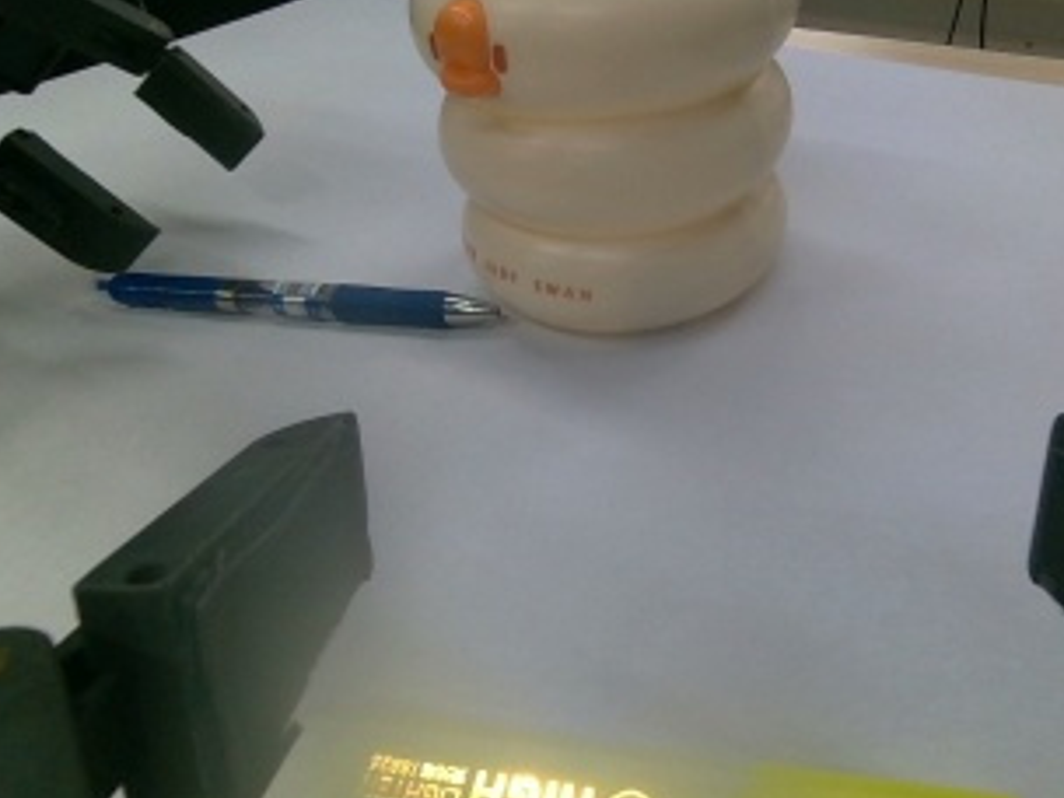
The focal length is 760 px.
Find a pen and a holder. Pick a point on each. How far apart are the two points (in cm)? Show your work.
Pen: pixel (299, 302), depth: about 24.1 cm
Holder: pixel (624, 152), depth: about 18.6 cm
Difference in the image plane: about 10.8 cm
Depth difference = 24.1 - 18.6 = 5.5 cm
Total distance = sqrt(difference in the image plane^2 + depth difference^2) = sqrt(10.8^2 + 5.5^2) = 12.1 cm
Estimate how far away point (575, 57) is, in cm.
16.9
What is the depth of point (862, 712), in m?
0.137
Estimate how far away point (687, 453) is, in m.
0.189
